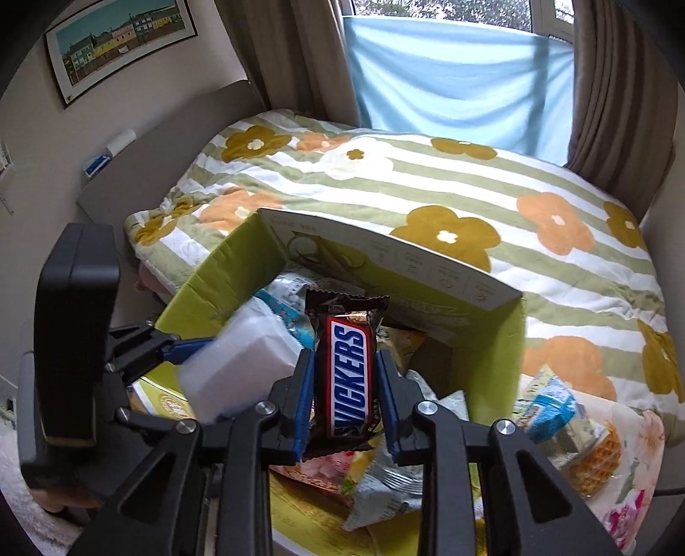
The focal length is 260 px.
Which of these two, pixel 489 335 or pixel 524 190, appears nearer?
pixel 489 335

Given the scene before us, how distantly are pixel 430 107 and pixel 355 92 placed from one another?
40.8 cm

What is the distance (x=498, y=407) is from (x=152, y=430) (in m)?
0.195

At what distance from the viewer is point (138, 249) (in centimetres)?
67.2

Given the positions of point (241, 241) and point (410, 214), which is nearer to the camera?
point (241, 241)

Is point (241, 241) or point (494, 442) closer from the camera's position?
point (494, 442)

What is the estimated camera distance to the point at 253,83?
3.353ft

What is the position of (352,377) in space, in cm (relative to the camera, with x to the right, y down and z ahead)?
(0.4, 3.6, 10.4)

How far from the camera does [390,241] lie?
0.234 m

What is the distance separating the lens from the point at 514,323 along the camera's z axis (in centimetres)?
17.2

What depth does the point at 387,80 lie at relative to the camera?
0.985 metres

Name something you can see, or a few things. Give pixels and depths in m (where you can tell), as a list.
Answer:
- open green cardboard box [223, 273]: 0.288 m
- waffle packet [569, 432]
- green-striped duvet [428, 180]: 0.755 m

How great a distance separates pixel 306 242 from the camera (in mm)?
299

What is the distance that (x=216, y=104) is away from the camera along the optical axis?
954mm

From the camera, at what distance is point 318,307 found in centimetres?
13.6

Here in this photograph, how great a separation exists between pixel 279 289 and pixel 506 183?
2.669ft

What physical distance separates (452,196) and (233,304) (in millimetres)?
672

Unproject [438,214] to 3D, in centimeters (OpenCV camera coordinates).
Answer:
(25.9, -20.9, 66.4)
